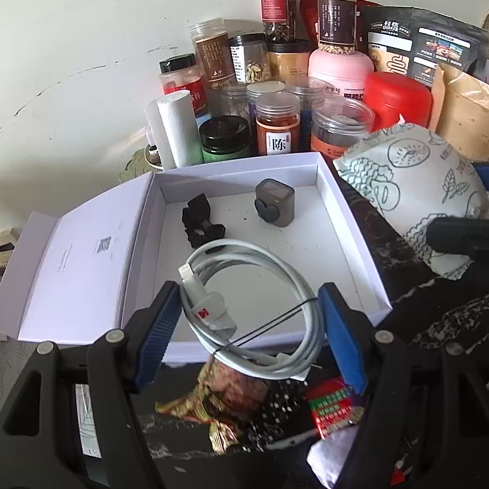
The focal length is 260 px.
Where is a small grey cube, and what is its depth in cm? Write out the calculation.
Pixel: (274, 203)
Endpoints: (274, 179), (274, 225)
Size in the image = 225 - 179 = 46 px
Physical size: about 5.4 cm
Depth = focal length * physical size / size in the image = 260 * 5.4 / 46 = 30.5 cm
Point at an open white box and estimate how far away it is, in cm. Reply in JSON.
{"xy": [354, 247], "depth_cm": 24.3}
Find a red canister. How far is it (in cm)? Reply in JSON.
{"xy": [399, 99], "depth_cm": 26.4}
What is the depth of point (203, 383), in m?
0.16
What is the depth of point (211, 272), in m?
0.12
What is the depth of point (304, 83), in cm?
33.3
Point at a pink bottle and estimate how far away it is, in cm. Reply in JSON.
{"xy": [340, 67], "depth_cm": 31.3}
